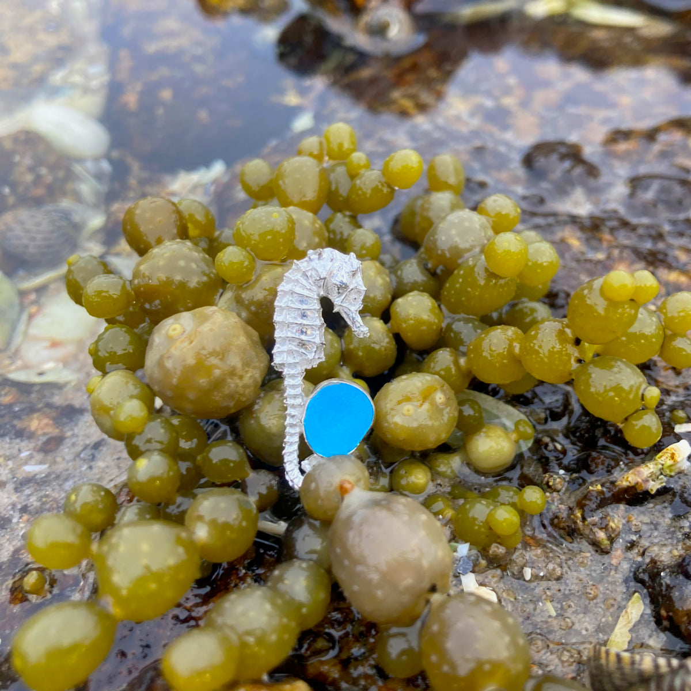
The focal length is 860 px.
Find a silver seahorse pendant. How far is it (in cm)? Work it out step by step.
Location: (311, 330)
Edges: (286, 477), (329, 247)
Size in pixels = √((329 - 286)² + (477 - 247)²) = 234 px
Physical size ≈ 3.6 cm
Depth = focal length · physical size / size in pixels = 860 · 3.6 / 234 = 13.2 cm
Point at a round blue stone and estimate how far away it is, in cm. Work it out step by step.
Location: (337, 417)
Edges: (318, 455), (355, 383)
Size in pixels = √((355 - 318)² + (455 - 383)²) = 81 px
Physical size ≈ 1.2 cm
Depth = focal length · physical size / size in pixels = 860 · 1.2 / 81 = 12.7 cm
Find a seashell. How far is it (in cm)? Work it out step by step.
Location: (68, 131)
Edges: (27, 111), (107, 148)
Size in pixels = √((107 - 27)² + (148 - 111)²) = 88 px
Physical size ≈ 2.4 cm
Depth = focal length · physical size / size in pixels = 860 · 2.4 / 88 = 23.5 cm
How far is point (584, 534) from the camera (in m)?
0.14
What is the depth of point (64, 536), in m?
0.12
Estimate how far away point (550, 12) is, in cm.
25.3
